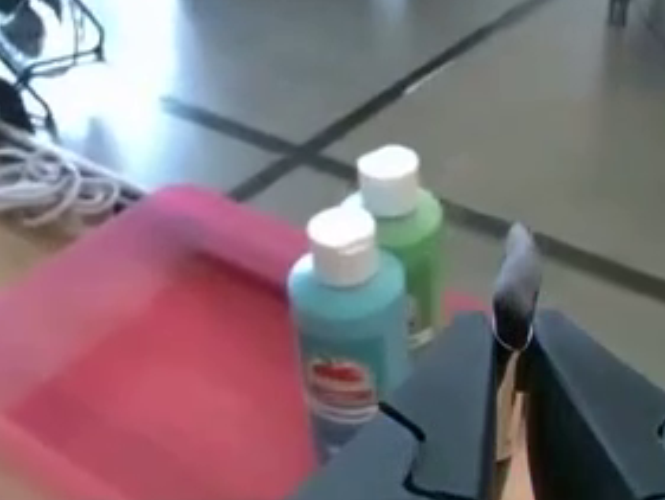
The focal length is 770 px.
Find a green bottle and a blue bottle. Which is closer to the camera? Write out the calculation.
Green bottle: pixel (394, 197), depth ≈ 34.5 cm
Blue bottle: pixel (346, 283), depth ≈ 31.3 cm
Depths: 31.3 < 34.5
Closer: blue bottle
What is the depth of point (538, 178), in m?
2.185
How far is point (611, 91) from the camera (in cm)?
259.1
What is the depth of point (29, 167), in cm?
58.7
